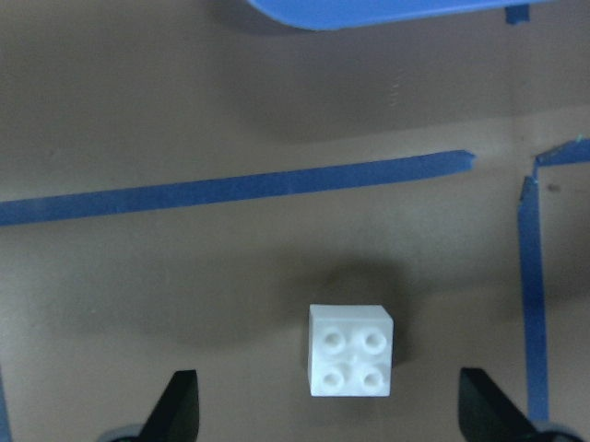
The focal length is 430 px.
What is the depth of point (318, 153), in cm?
18.3
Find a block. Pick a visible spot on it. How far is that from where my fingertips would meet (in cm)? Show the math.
Where the fingertips would meet: at (330, 375), depth ≈ 16.0 cm
Block: at (351, 336), depth ≈ 17.2 cm
Forward = object depth − fingertip depth = 17.2 − 16.0 = 1.2 cm
Right of the fingertips ≈ 0.9 cm
Down from the fingertips ≈ -1.2 cm
Total distance = √(forward² + right² + down²) = √(1.2² + 0.9² + (-1.2)²) = 1.9 cm
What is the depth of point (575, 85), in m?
0.184
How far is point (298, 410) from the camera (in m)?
0.195
